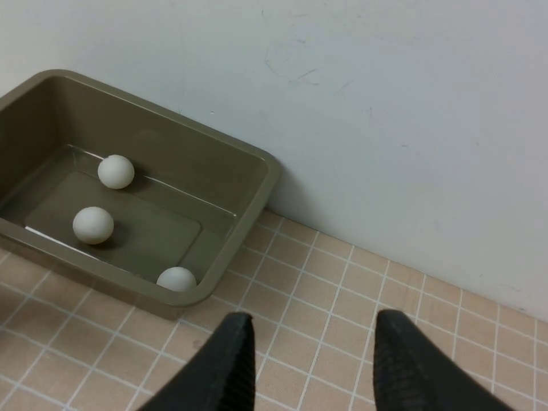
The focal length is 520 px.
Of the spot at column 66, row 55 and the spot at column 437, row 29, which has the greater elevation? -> spot at column 437, row 29
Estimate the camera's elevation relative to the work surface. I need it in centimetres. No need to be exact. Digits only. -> 49
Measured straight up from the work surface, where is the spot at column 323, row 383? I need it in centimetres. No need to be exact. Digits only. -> 0
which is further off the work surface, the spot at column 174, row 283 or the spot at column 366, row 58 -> spot at column 366, row 58
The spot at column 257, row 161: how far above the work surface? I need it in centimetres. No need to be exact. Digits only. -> 9
